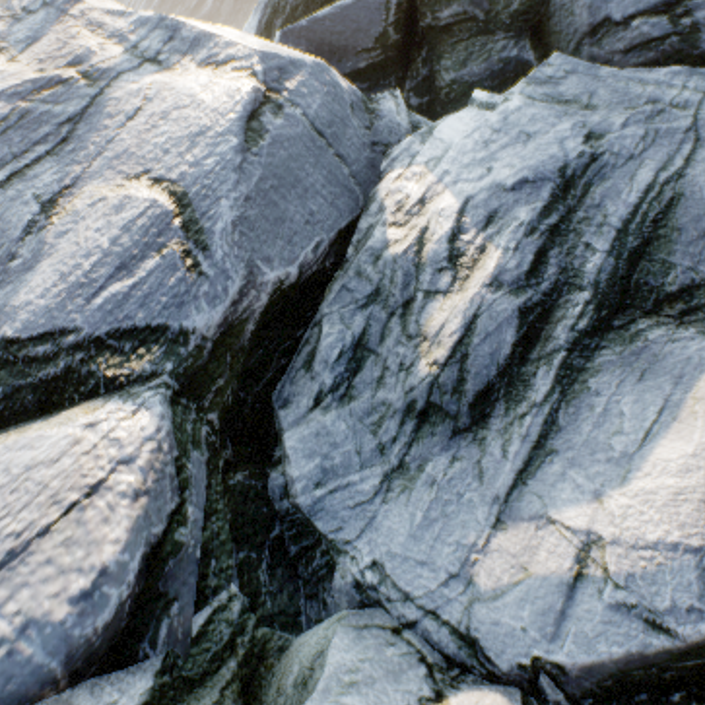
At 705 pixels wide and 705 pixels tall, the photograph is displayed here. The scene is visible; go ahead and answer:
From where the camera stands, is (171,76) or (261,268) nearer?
(261,268)

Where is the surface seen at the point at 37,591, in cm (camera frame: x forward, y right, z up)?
(406, -202, -150)

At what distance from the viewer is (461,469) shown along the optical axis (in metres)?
5.49

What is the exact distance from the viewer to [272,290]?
6.17m

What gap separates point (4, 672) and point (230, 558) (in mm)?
2000

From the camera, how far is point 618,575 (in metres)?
4.37

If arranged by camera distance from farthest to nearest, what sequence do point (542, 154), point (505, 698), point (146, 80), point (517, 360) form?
point (146, 80)
point (542, 154)
point (517, 360)
point (505, 698)

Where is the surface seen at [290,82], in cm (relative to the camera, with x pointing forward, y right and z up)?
(774, -83, 355)

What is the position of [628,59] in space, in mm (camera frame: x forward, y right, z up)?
(8564, 3871, 4162)

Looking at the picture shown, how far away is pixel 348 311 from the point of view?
681 centimetres

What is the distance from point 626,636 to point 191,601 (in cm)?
292

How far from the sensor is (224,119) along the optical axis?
708 cm

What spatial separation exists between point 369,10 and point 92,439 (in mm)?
9768

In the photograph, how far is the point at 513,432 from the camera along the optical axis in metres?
5.37

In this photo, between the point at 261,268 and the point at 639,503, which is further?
the point at 261,268

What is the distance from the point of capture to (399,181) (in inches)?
300

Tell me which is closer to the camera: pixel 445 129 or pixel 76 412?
pixel 76 412

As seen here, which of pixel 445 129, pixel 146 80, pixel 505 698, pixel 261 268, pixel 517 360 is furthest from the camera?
pixel 146 80

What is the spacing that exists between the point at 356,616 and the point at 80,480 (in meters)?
2.38

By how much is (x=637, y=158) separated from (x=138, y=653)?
6.18 meters

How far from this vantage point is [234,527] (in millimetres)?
6315

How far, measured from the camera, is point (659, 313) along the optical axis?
556 cm

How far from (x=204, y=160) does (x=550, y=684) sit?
5.75 m
